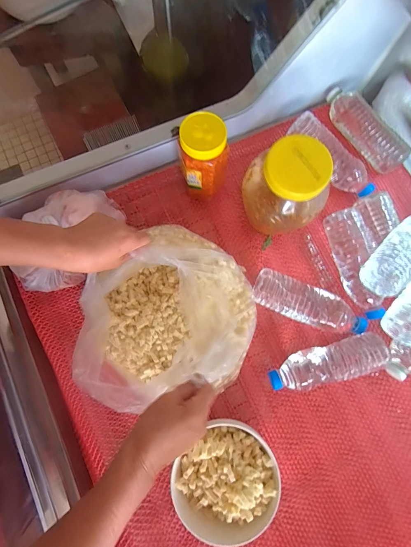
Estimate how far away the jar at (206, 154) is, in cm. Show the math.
Edges: (199, 111), (207, 198)
Actual size: about 15.0 cm
Size in pixels = sqrt((207 - 199)^2 + (198 - 111)^2) = 87 px
Focal length: about 270 px
Depth = focal length * actual size / size in pixels = 270 * 15.0 / 87 = 46.6 cm
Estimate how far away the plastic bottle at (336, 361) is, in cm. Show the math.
Edges: (269, 380), (388, 348)
Actual size: about 21.5 cm
Size in pixels = sqrt((388 - 269)^2 + (380 - 348)^2) = 123 px
Depth = focal length * actual size / size in pixels = 270 * 21.5 / 123 = 47.2 cm
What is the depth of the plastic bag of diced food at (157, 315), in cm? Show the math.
Edges: (147, 228), (147, 407)
Actual size: about 28.4 cm
Size in pixels = 407 - 228 = 179 px
Depth = focal length * actual size / size in pixels = 270 * 28.4 / 179 = 42.8 cm
